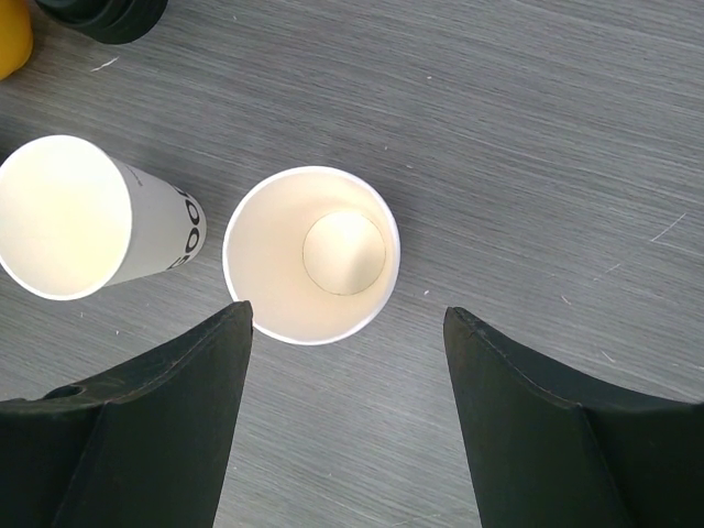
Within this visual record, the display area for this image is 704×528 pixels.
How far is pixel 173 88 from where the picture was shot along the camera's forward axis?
0.332 meters

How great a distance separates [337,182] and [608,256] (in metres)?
0.200

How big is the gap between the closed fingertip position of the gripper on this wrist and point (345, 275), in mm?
163

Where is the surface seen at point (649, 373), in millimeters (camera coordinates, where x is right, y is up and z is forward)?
(202, -75, 291)

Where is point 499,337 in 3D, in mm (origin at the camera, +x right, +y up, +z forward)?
(38, -19, 111)

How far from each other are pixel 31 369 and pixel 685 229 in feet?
1.680

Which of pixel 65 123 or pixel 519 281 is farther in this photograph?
pixel 65 123

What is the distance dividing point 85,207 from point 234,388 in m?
0.202

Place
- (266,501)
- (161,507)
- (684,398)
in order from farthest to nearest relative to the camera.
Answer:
(266,501), (684,398), (161,507)

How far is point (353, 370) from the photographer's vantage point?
1.050 ft

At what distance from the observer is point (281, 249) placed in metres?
0.273

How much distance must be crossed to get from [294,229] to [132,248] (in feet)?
0.319

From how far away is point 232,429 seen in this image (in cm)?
12.8

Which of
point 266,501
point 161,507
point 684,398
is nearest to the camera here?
point 161,507

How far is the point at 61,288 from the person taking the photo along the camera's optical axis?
0.232 meters

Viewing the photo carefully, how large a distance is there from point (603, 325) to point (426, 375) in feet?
0.415

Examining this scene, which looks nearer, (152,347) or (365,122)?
(365,122)

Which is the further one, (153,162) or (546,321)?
(153,162)

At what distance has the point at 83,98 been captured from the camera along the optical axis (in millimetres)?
344

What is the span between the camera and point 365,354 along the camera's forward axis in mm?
318

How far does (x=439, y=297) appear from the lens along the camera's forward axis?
30.9 centimetres

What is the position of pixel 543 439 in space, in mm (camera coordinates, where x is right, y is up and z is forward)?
(32, -30, 72)

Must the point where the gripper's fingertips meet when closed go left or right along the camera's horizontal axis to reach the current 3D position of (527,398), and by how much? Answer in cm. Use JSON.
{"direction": "right", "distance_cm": 3.5}

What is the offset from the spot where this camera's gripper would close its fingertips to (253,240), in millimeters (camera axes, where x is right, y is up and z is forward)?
(-51, 30, 83)

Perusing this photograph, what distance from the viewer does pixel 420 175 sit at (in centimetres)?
30.8

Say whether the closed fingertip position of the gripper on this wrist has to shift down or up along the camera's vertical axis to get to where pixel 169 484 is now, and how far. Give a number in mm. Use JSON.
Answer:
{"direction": "down", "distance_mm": 26}

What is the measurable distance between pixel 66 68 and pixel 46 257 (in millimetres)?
192
